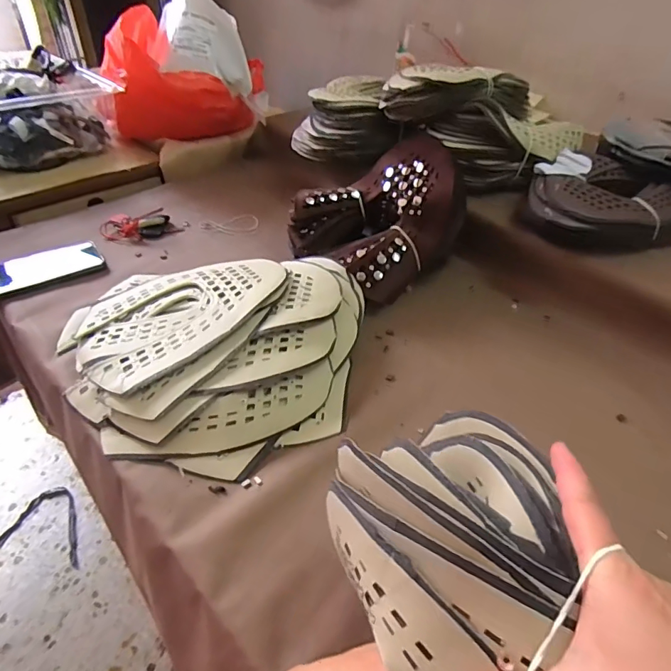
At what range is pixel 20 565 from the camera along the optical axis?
1030 millimetres

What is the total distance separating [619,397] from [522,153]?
0.407 m

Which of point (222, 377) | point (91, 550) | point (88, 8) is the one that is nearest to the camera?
point (222, 377)

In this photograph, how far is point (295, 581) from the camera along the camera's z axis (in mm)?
382

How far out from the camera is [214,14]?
0.940 metres

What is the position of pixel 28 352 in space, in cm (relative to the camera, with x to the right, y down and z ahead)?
(-38.2, 2.2, 58.4)

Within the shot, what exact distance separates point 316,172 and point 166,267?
369 millimetres

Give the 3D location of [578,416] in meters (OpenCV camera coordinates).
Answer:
(0.281, 0.094, 0.541)

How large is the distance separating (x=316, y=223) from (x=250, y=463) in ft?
1.227

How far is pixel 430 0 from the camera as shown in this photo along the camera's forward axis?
107.6 cm

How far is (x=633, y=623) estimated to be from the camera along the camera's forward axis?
18.5cm

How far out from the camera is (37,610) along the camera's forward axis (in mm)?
969

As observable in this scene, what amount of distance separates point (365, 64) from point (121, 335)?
107.7cm

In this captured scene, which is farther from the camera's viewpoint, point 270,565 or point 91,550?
point 91,550

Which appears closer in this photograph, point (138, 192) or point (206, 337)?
point (206, 337)

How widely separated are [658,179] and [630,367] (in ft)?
1.104

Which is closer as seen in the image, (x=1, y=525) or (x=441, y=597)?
(x=441, y=597)

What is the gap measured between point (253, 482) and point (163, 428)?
0.106m

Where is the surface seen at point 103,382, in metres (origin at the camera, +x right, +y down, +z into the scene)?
(-0.246, 0.050, 0.496)

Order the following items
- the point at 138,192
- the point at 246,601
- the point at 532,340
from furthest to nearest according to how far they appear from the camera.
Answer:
the point at 138,192
the point at 532,340
the point at 246,601

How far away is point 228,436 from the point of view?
469 millimetres

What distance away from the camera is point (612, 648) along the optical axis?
184 millimetres

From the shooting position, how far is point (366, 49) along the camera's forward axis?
124.8 cm
